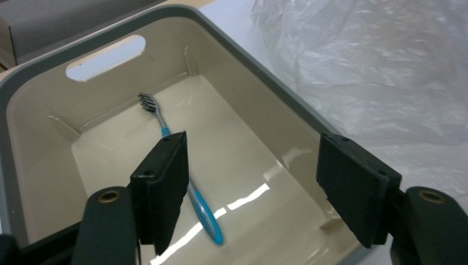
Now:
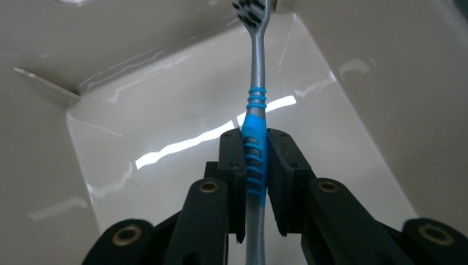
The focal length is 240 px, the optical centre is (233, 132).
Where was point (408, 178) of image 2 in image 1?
[264, 138]
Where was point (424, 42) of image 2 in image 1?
[232, 69]
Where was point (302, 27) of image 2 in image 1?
[205, 81]
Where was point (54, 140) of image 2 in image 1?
[65, 155]
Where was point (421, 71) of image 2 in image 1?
[237, 80]
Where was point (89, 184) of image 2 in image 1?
[85, 180]
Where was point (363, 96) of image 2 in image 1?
[235, 104]
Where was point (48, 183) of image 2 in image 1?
[62, 172]
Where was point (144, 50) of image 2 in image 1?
[118, 104]
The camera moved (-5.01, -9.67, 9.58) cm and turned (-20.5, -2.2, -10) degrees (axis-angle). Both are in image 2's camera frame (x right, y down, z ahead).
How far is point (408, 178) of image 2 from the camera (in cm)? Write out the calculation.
Match in image 1: (264, 138)
Lens distortion: small
With the camera's turn undone = (264, 138) rotated by (20.5, 2.2, 10) degrees = (282, 56)
Shift in x = 282 - 408 = -126 px
Pixels from centre = 282 - 233 = 49 px
Depth = (focal length * move right - pixels from centre * move ahead) / shift = (240 * (-5.01) - 49 * 9.58) / (-126) = (-1202.4 - 469.42) / (-126) = -1671.82 / (-126) = 13.3 cm
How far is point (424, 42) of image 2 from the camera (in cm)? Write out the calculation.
Match in image 1: (232, 69)
Lens distortion: small
With the camera's turn undone = (232, 69) rotated by (20.5, 2.2, 10) degrees = (263, -35)
Shift in x = 263 - 424 = -161 px
Pixels from centre = 263 - 233 = 30 px
Depth = (focal length * move right - pixels from centre * move ahead) / shift = (240 * (-5.01) - 30 * 9.58) / (-161) = (-1202.4 - 287.4) / (-161) = -1489.8 / (-161) = 9.3 cm
